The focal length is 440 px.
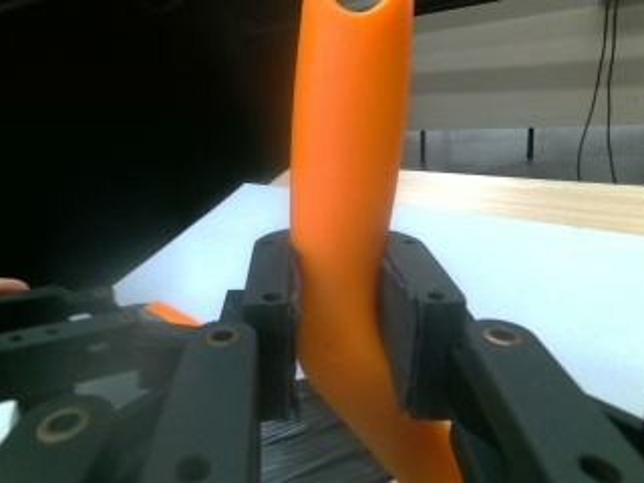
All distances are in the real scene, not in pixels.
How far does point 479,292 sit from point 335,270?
0.259 meters

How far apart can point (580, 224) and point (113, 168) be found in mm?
890

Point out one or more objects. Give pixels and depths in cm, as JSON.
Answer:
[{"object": "brush", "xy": [343, 202], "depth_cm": 8.7}]

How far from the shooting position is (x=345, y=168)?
0.280 ft

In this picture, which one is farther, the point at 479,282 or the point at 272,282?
the point at 479,282

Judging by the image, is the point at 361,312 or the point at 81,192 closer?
the point at 361,312

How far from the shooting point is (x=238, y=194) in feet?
1.862

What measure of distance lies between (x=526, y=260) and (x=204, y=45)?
3.281ft

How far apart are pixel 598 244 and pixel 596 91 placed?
1.103m

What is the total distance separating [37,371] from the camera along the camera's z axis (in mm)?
131

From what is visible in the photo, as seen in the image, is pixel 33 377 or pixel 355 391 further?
pixel 33 377

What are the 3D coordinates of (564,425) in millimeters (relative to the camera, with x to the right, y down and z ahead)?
(28, 21, 52)

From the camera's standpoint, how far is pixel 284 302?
0.073m

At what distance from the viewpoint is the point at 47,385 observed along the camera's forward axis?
0.437ft

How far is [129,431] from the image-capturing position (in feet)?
0.195

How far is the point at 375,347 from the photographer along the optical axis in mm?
87

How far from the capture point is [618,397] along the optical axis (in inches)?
9.36

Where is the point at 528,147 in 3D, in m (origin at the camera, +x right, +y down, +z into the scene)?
(0.791, -0.361, 1.729)
